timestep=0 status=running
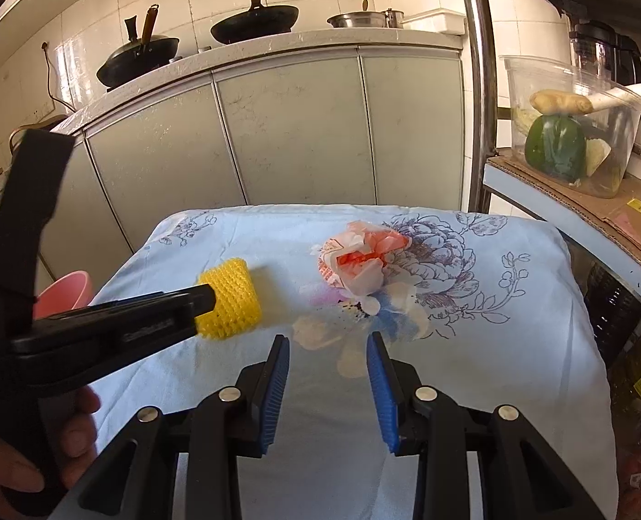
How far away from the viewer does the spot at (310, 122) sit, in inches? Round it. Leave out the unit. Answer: 28
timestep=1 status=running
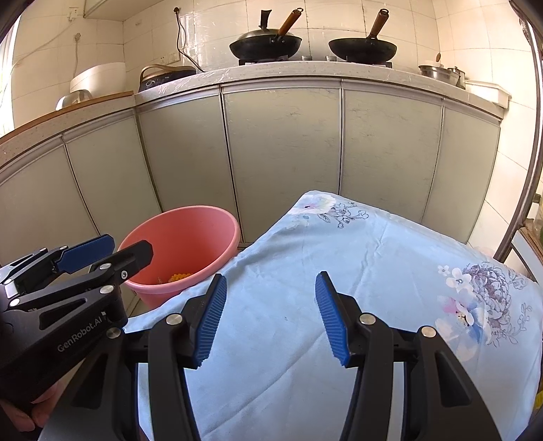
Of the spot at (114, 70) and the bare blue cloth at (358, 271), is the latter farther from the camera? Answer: no
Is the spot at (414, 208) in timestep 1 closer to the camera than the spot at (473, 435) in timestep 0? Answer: no
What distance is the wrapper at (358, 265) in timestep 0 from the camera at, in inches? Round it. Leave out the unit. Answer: 8
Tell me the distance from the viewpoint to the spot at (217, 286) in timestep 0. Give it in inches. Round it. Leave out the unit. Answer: 9
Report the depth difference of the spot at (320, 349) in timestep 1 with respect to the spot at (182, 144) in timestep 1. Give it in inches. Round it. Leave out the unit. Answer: -22
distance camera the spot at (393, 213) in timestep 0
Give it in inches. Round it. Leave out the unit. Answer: 11
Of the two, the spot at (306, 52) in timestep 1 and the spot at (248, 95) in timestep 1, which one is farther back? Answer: spot at (306, 52) in timestep 1
